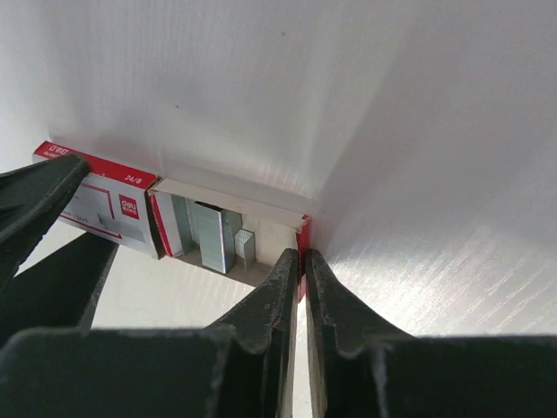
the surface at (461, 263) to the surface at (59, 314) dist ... 16 cm
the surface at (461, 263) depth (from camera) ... 12 cm
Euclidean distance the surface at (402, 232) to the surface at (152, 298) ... 17 cm
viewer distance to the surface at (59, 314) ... 17 cm
